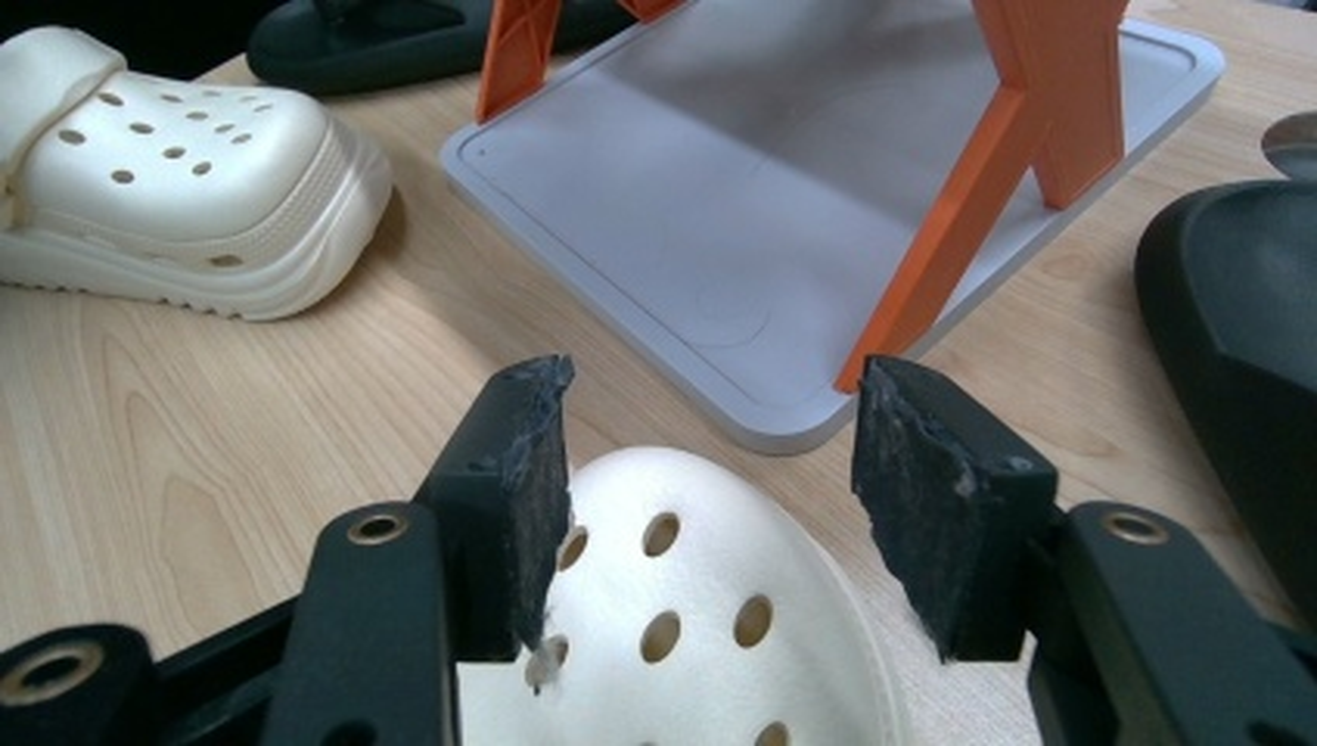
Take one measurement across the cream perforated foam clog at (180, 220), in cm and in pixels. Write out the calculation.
Real span ≈ 9.5 cm
Opposite edges: (169, 300), (200, 85)
Apparent span = √((200 - 169)² + (300 - 85)²) = 217 px
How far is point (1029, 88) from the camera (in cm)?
16.5
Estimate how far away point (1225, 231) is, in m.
0.198
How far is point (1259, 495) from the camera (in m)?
0.164
